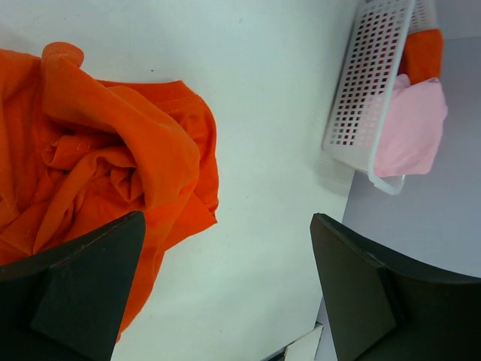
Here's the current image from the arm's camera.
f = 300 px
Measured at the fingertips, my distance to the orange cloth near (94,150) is 95 millimeters.
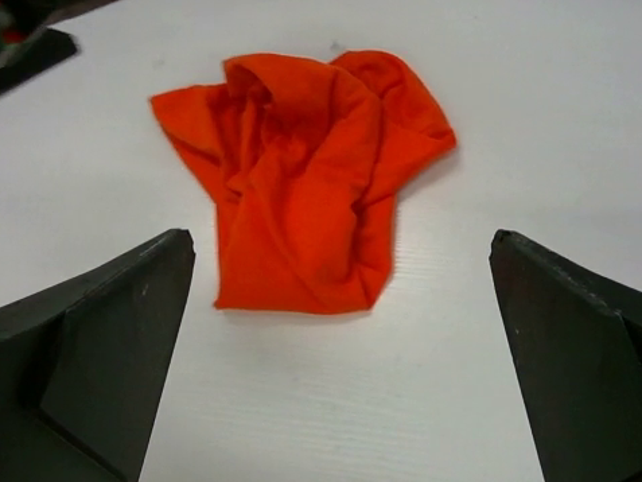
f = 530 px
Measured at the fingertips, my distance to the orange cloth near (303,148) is 305 millimeters.
